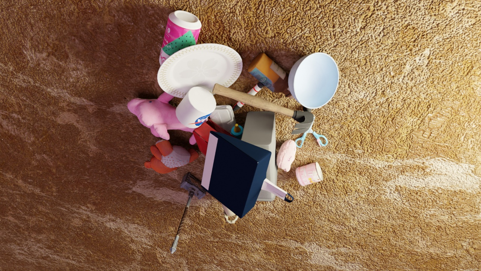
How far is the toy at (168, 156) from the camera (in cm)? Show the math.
Edge pixels: (150, 146), (193, 161)
Real size ≈ 15.9 cm
Apparent size = √((193 − 150)² + (161 − 146)²) = 46 px
Focal length ≈ 340 px
Distance from the camera = focal length × real size / apparent size = 340 × 15.9 / 46 = 117.5 cm
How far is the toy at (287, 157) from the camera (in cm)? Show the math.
Edge pixels: (292, 140), (280, 168)
Real size ≈ 10.3 cm
Apparent size = √((292 − 280)² + (168 − 140)²) = 30 px
Distance from the camera = focal length × real size / apparent size = 340 × 10.3 / 30 = 116.7 cm
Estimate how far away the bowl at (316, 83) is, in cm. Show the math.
Edge pixels: (314, 52), (314, 108)
Real size ≈ 15.5 cm
Apparent size = 108 − 52 = 56 px
Distance from the camera = focal length × real size / apparent size = 340 × 15.5 / 56 = 94.1 cm
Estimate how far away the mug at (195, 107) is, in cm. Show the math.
Edge pixels: (209, 91), (182, 124)
Real size ≈ 12.9 cm
Apparent size = √((209 − 182)² + (124 − 91)²) = 43 px
Distance from the camera = focal length × real size / apparent size = 340 × 12.9 / 43 = 102.0 cm
